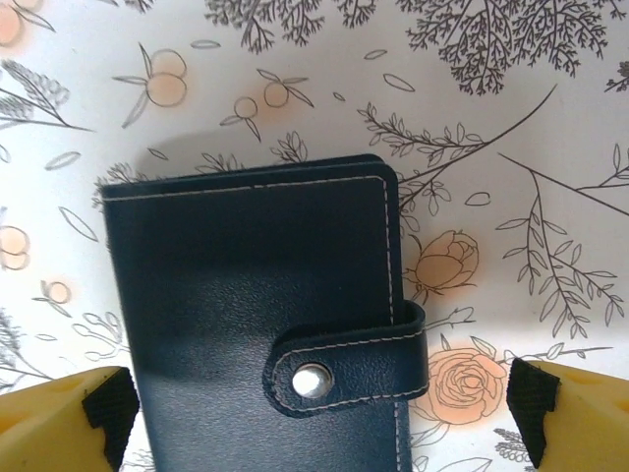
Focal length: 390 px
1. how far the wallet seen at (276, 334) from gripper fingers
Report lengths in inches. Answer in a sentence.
It measures 0.6 inches.
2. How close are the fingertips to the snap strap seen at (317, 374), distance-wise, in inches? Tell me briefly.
Close to 0.1 inches.
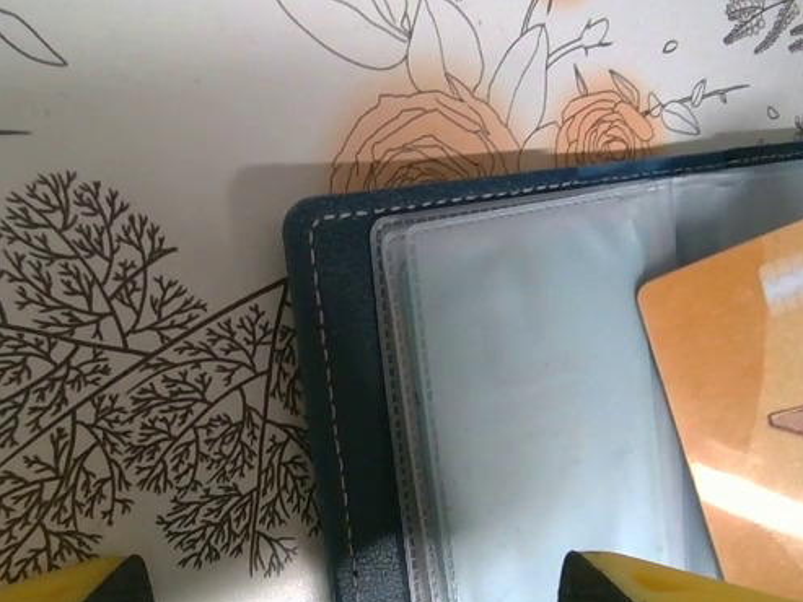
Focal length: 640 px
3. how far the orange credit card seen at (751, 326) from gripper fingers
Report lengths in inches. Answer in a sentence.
It measures 3.5 inches.
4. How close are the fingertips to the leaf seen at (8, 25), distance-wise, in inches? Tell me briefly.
Close to 3.5 inches.
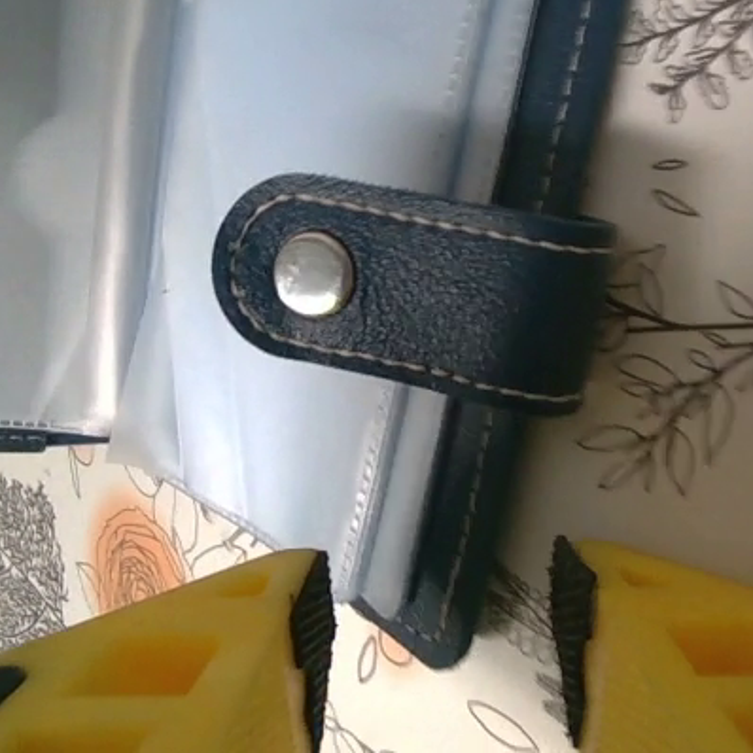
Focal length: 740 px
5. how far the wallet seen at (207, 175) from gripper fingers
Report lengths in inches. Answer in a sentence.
It measures 3.1 inches.
